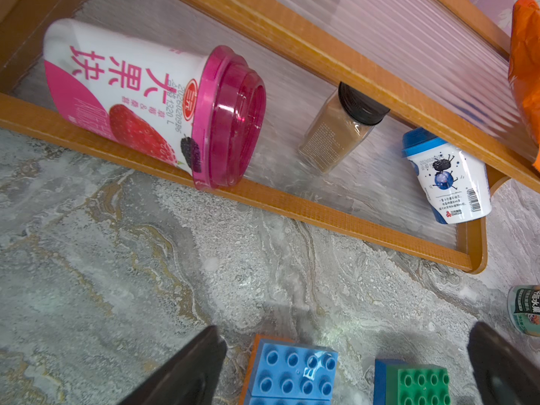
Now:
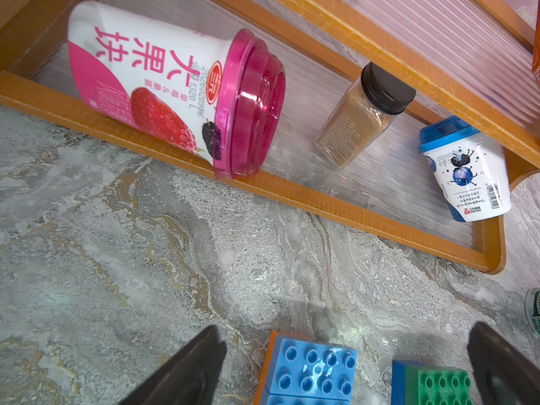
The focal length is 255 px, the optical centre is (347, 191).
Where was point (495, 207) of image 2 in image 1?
[475, 209]
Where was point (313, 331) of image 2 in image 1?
[297, 333]
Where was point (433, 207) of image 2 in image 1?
[417, 209]
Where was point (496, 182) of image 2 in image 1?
[476, 185]
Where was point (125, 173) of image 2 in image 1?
[108, 184]
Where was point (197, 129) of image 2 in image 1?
[176, 144]
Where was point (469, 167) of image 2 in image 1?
[450, 171]
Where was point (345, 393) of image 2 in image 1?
[326, 393]
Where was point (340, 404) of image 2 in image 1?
[321, 404]
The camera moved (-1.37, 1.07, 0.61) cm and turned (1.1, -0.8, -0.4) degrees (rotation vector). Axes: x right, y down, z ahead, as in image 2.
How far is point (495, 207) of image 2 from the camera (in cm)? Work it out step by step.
In image 1: (475, 209)
Lens distortion: small
With the camera's turn undone = (475, 209) rotated by (-1.1, 0.8, 0.4) degrees = (480, 215)
Disparity in x = 480 - 495 = -15 px
Pixels from centre = 480 - 347 = 133 px
Depth = (focal length * move right - pixels from centre * move ahead) / disparity = (255 * (-1.37) - 133 * 0.61) / (-15) = (-349.35 - 81.13) / (-15) = -430.48 / (-15) = 28.7 cm
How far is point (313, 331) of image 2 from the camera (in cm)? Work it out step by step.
In image 1: (297, 333)
Lens distortion: small, but non-square pixels can throw off triangulation
Depth by eye ~ 23.2 cm
